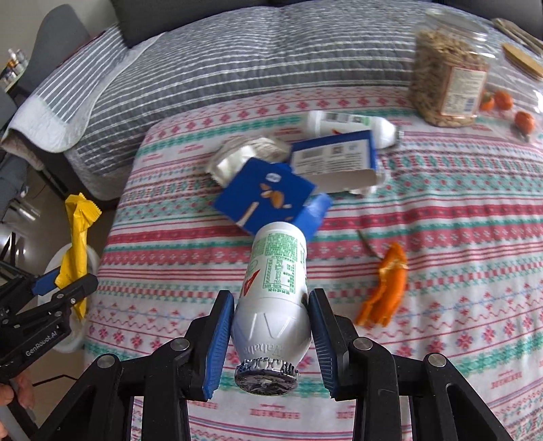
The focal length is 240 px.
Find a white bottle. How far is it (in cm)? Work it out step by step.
Position in the image: (275, 292)
Endpoints: (234, 310), (306, 306)
Size in the image = √((306 − 234)² + (310 − 306)²) = 72 px
True size ≈ 3.3 cm
Distance from the camera = focal length × true size ÷ size in the image = 240 × 3.3 ÷ 72 = 11.0 cm
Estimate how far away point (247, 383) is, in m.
0.08
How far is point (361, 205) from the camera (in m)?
0.24
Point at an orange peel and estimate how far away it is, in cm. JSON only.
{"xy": [387, 288], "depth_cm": 18.9}
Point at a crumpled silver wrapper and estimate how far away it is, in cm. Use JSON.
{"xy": [238, 159], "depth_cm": 29.4}
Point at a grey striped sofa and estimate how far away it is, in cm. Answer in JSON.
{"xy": [238, 68], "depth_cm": 36.3}
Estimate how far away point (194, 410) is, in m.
0.17
